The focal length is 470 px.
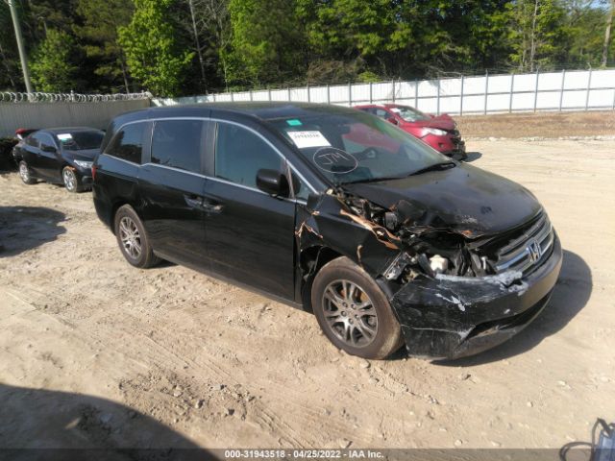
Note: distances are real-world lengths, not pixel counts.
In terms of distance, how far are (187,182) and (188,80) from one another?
139 ft

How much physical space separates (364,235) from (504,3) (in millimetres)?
44551

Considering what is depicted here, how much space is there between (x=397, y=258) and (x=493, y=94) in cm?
2800

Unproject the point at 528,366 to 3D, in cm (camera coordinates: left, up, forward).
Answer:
(-160, -99, 341)

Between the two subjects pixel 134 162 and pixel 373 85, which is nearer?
pixel 134 162

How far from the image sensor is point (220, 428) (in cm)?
299

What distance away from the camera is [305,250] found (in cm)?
364

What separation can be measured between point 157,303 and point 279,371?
1855mm

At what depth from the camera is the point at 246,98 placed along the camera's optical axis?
34.6 meters

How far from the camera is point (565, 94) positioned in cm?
2669

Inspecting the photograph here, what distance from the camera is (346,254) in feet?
11.1

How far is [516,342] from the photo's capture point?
3.70 meters

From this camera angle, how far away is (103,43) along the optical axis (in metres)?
45.3

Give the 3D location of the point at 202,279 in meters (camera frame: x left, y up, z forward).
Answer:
(1.20, -0.55, 5.36)

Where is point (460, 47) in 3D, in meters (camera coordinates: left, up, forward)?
(-12.03, 14.37, 36.88)

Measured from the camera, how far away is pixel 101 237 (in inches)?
286

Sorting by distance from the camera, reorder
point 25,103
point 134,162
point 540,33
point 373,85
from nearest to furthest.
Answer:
point 134,162
point 25,103
point 373,85
point 540,33

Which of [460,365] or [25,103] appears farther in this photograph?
[25,103]

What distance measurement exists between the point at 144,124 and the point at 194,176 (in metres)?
1.30

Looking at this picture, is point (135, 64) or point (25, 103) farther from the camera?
point (135, 64)

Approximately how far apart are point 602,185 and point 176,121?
25.7 feet

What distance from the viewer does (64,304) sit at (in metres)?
4.88

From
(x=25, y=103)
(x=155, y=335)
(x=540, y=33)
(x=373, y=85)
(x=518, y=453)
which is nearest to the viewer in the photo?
(x=518, y=453)
